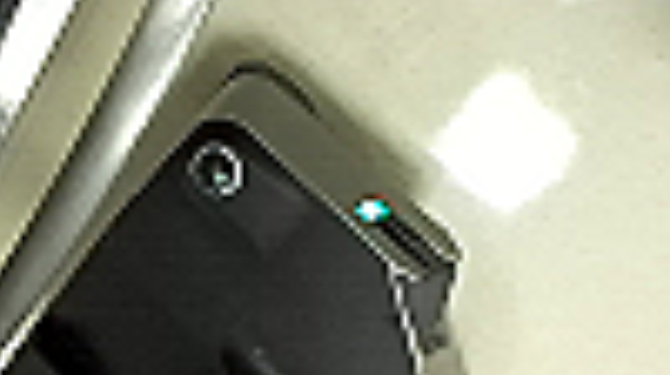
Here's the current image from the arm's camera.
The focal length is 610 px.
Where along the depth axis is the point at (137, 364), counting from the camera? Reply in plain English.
Looks like 73.7 centimeters.
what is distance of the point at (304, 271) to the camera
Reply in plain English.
Depth: 60.4 centimeters.
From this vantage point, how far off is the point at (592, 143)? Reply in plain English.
I'd estimate 82.2 centimeters.
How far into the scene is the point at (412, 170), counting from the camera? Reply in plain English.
Estimated at 86.2 centimeters.
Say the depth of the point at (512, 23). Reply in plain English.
79.2 centimeters.
